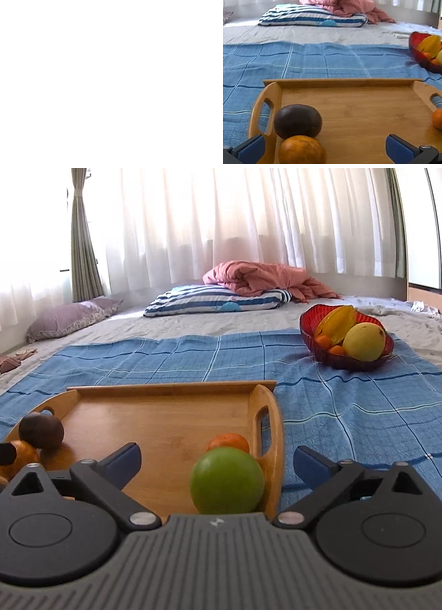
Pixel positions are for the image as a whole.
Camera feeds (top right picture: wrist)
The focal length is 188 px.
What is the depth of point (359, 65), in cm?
54.5
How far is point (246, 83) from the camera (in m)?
0.411
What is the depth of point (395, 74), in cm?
49.8
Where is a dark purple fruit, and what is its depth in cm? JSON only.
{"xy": [298, 121], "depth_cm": 22.3}
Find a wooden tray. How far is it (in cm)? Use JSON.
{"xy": [360, 113], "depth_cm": 32.5}
